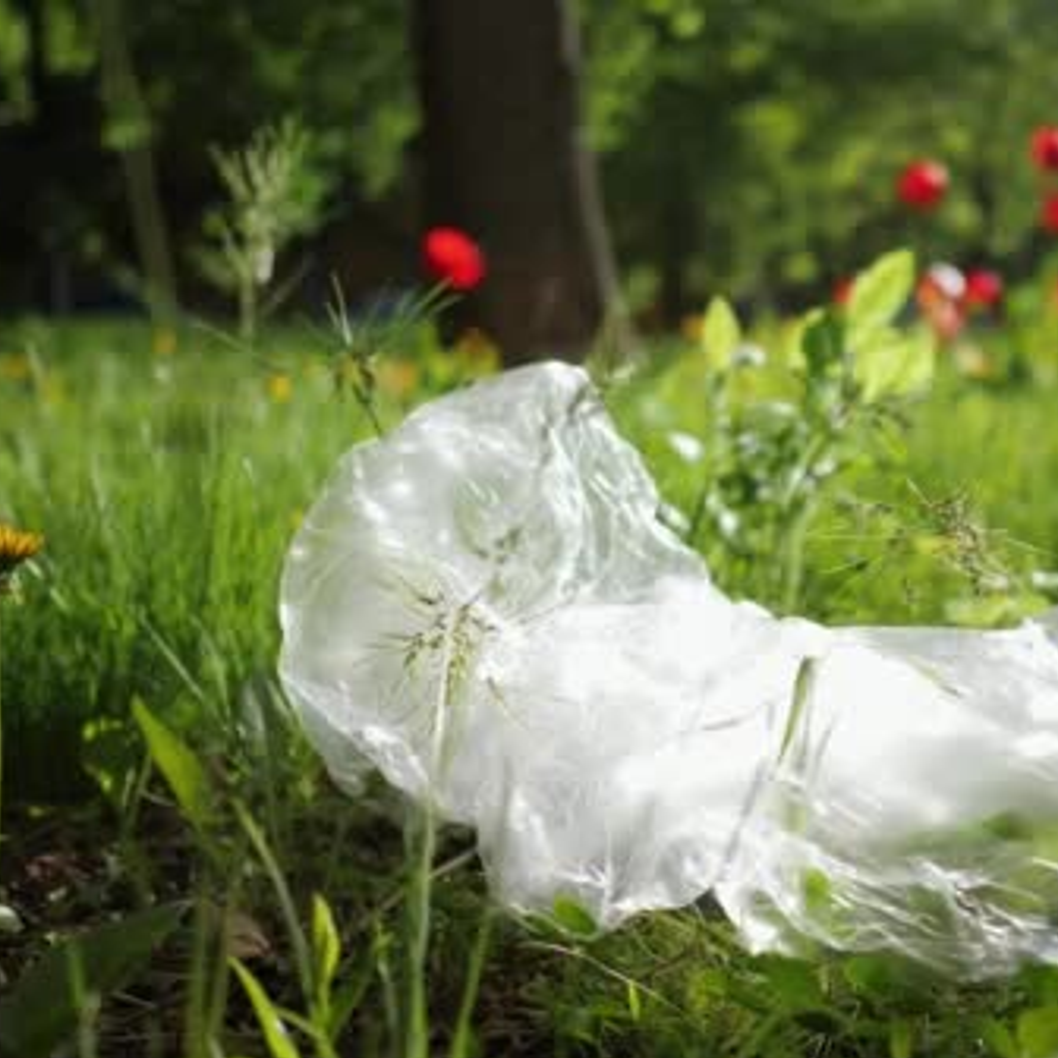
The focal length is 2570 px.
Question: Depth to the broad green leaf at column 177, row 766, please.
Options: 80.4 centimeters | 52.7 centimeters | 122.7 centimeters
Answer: 80.4 centimeters

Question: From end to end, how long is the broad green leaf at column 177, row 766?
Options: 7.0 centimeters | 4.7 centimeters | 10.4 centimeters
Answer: 4.7 centimeters

